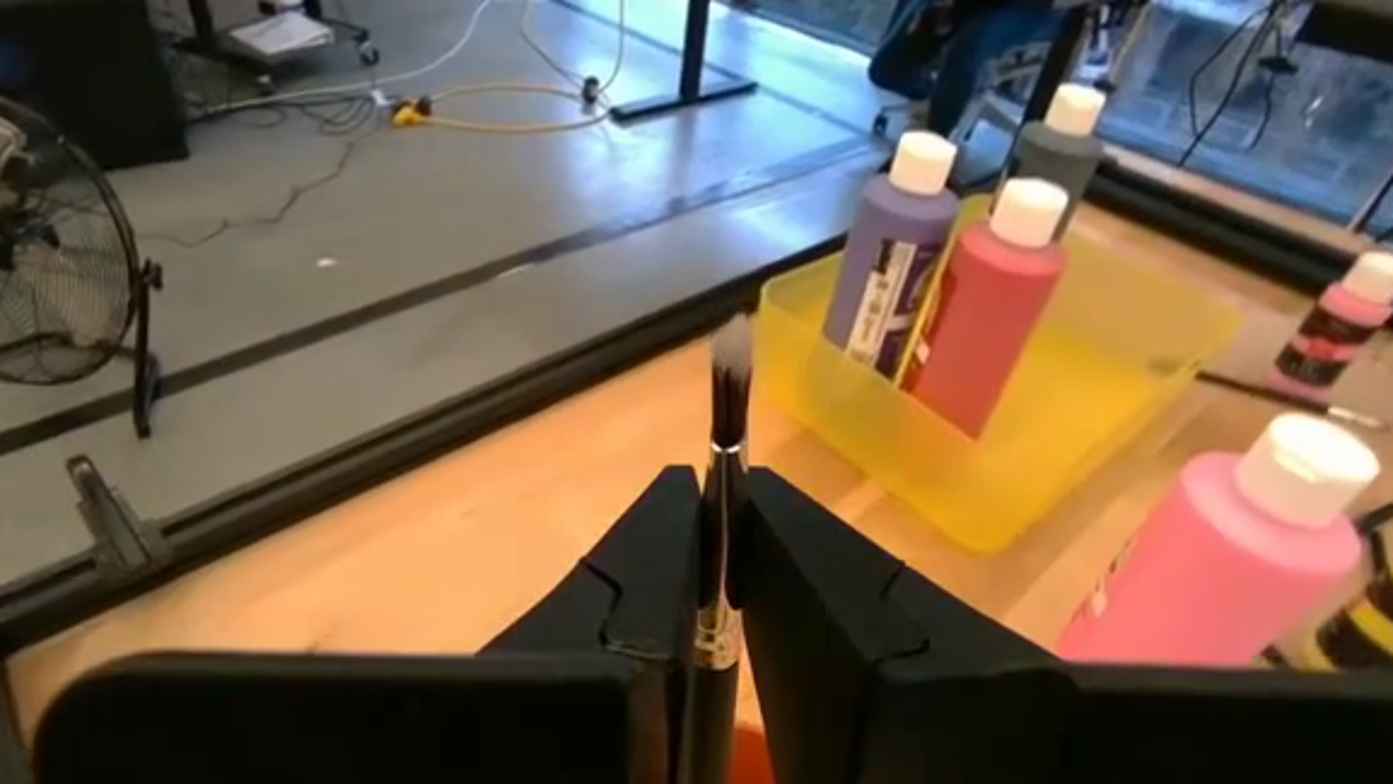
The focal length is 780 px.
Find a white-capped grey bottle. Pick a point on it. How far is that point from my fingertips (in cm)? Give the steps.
Where the fingertips would meet: pixel (712, 501), depth ≈ 11.0 cm
White-capped grey bottle: pixel (1058, 150), depth ≈ 46.8 cm
Ahead = object depth - fingertip depth = 46.8 - 11.0 = 35.8 cm
Right of the fingertips ≈ 24.2 cm
Down from the fingertips ≈ -14.9 cm
Straight-line distance = √(ahead² + right² + down²) = √(35.8² + 24.2² + (-14.9)²) = 45.7 cm
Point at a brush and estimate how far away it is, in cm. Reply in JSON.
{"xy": [715, 650], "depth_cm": 9.2}
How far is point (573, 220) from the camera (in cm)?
235.8
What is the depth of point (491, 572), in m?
0.36
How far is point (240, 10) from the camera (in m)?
3.08
